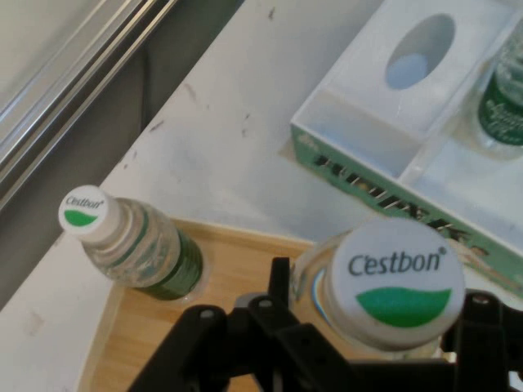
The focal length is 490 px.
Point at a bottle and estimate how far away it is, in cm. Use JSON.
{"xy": [136, 247], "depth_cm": 32.5}
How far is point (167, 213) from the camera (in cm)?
50.3
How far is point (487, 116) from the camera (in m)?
0.420
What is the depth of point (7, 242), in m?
0.728
